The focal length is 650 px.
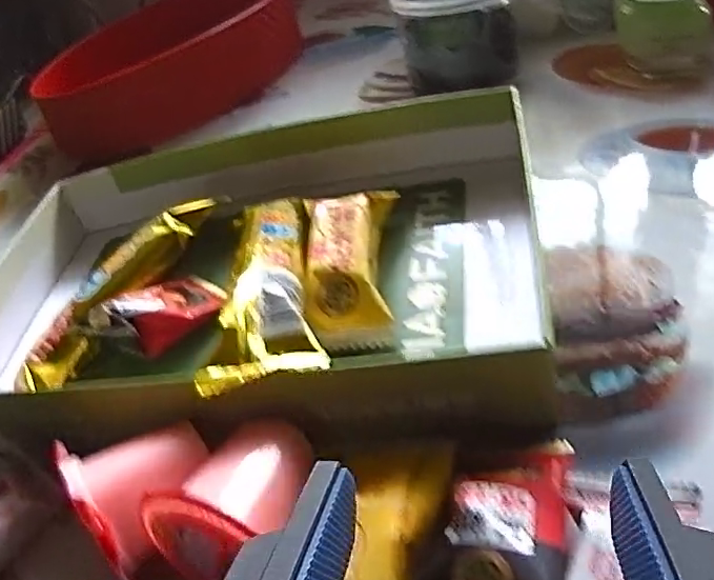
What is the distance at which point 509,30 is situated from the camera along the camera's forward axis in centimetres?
34.0

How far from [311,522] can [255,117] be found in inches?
13.21

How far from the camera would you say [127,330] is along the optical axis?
230mm

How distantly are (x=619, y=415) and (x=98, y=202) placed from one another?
0.916 ft

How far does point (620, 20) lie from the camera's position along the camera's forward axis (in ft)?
1.059

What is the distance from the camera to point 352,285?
0.222 m

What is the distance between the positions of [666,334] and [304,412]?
11.5 cm

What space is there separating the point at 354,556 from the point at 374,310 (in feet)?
0.302

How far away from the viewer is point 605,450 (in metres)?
0.166

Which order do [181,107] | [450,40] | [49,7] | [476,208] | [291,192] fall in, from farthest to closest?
[49,7], [181,107], [450,40], [291,192], [476,208]

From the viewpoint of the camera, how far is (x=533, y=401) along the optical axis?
16.8cm

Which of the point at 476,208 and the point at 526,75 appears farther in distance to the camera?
the point at 526,75

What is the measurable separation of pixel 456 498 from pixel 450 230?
0.130m

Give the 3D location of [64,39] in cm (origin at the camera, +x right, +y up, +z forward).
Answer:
(-35.4, 28.8, 66.8)

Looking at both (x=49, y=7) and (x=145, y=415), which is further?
(x=49, y=7)

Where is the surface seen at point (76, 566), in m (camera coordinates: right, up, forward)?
(-0.097, -0.089, 0.188)

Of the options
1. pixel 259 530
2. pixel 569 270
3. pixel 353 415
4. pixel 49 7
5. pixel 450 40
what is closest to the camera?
pixel 259 530

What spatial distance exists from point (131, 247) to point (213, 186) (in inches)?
2.32

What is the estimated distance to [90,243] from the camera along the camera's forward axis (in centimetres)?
33.4

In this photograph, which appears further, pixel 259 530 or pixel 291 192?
pixel 291 192

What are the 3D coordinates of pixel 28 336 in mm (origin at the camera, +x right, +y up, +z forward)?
(-162, -21, 288)

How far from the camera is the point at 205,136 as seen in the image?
1.313 ft

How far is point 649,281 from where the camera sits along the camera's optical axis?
0.207 m
